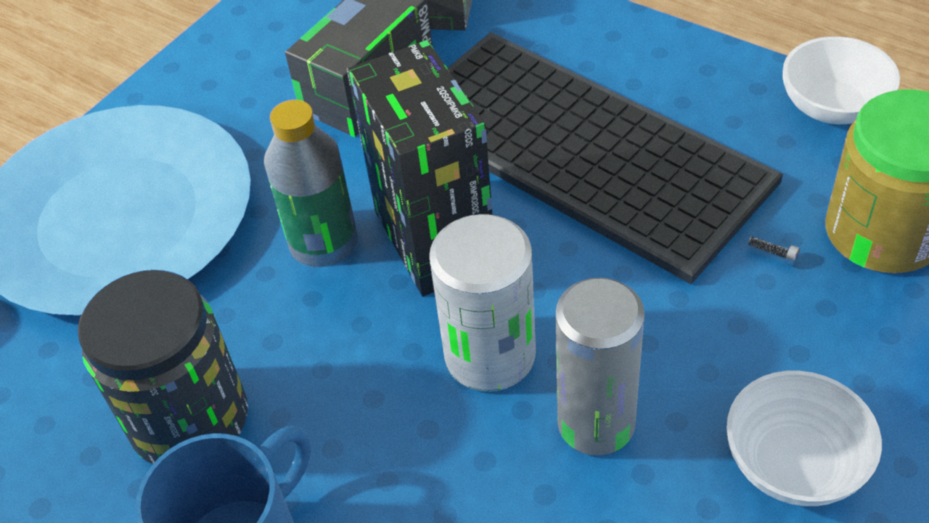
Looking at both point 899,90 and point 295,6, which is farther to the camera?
point 295,6

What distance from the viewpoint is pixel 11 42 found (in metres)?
2.15

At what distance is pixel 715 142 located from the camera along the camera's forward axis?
934mm

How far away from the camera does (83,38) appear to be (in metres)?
2.14

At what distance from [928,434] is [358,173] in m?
0.48

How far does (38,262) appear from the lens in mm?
914

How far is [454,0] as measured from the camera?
1041 mm

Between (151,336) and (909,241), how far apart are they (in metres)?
0.53

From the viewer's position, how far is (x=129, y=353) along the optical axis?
704 mm

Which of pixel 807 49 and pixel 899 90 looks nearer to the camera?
pixel 899 90

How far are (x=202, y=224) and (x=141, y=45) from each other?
4.277 feet

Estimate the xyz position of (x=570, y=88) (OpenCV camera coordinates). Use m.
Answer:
(0.091, -0.148, 0.983)

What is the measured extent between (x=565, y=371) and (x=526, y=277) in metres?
0.07

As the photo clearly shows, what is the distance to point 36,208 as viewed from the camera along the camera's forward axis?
3.129 ft

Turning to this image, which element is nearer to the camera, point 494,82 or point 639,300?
point 639,300

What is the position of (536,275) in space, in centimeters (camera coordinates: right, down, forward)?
(5.5, 1.1, 87.8)

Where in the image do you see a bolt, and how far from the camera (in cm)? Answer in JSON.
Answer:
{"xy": [776, 250], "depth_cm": 86.4}

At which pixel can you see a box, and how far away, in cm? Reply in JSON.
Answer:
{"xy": [419, 151], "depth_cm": 75.9}

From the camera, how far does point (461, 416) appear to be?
803 mm
